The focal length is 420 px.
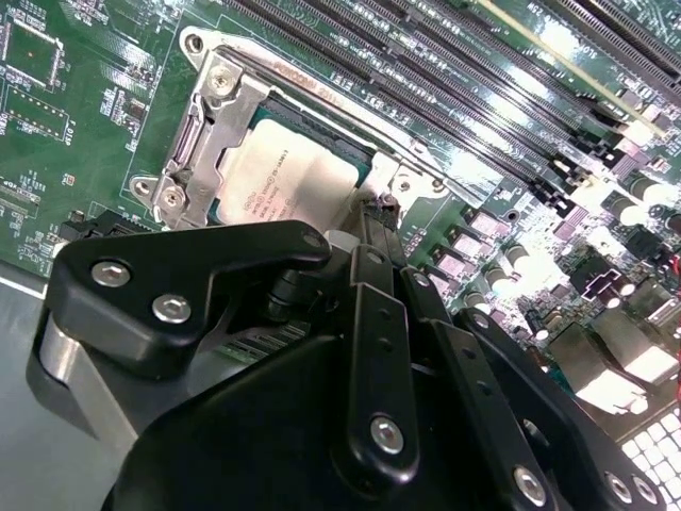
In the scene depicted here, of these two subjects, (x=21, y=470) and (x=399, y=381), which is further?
(x=21, y=470)

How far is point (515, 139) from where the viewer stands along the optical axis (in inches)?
5.62

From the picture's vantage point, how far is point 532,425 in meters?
0.100

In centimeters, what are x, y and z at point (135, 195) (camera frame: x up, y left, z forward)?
(2.1, 7.6, 15.7)

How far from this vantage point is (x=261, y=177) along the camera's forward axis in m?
0.145

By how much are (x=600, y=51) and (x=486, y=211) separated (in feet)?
0.198

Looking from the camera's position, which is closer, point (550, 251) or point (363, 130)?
point (363, 130)

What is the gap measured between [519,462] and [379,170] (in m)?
0.098

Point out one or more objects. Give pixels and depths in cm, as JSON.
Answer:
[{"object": "cpu cover", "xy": [197, 148], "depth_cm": 14.2}]

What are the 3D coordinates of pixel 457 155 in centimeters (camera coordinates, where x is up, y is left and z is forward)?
(3.4, -4.1, 14.7)

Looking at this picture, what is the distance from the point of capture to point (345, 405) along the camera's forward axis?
0.069 m

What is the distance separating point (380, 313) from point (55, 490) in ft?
0.488

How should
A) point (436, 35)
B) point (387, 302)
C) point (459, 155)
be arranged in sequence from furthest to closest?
point (459, 155)
point (436, 35)
point (387, 302)

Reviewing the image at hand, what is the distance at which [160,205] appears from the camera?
0.155 m

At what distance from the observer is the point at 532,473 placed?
70mm

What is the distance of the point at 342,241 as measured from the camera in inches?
5.36

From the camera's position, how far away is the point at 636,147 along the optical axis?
128 mm

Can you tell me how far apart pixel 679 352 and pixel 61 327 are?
0.201m
